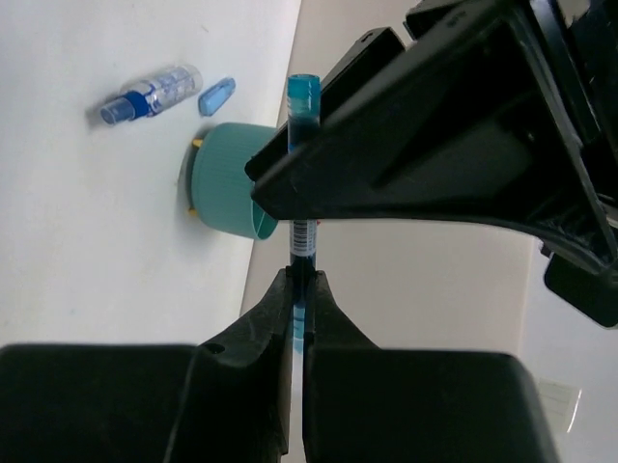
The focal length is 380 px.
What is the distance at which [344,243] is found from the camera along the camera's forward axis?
0.729 meters

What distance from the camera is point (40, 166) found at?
26.9cm

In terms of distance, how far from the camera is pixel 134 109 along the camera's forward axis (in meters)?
0.321

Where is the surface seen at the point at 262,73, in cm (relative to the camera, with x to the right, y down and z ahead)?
(-9.2, -25.8, 62.8)

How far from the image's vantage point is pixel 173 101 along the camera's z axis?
0.374 m

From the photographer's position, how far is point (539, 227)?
12.5 centimetres

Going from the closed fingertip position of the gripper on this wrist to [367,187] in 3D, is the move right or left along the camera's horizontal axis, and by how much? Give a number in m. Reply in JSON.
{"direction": "right", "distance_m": 0.021}

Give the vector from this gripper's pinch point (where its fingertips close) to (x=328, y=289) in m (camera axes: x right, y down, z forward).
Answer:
(0.009, 0.000, -0.029)

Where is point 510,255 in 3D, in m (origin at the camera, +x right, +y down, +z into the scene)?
(0.341, 0.047, 0.666)

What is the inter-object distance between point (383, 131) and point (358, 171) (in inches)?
0.54

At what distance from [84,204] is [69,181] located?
2.6 centimetres

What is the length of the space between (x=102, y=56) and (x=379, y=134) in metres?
0.294

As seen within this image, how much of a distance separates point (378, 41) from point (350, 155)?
6.1cm

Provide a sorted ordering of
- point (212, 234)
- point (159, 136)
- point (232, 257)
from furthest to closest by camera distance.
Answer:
1. point (232, 257)
2. point (212, 234)
3. point (159, 136)

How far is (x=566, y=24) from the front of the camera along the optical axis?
0.097 metres

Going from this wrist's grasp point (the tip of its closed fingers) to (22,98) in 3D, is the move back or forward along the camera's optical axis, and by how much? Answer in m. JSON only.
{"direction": "forward", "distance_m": 0.097}

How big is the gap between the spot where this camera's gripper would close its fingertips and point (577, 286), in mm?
134

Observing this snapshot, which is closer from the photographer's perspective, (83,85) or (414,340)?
(83,85)

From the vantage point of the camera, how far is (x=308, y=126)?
0.357ft

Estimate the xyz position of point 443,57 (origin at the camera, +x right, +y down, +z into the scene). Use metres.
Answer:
(0.033, -0.044, 0.097)

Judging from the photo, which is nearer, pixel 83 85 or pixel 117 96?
pixel 83 85

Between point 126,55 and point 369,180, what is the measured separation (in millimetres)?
311

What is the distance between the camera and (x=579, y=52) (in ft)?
0.337

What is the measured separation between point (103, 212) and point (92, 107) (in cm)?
9.2

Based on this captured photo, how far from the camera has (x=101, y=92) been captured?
309 mm

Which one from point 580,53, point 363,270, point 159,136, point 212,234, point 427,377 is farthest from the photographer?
point 363,270

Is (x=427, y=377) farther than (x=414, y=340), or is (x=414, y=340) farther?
(x=414, y=340)
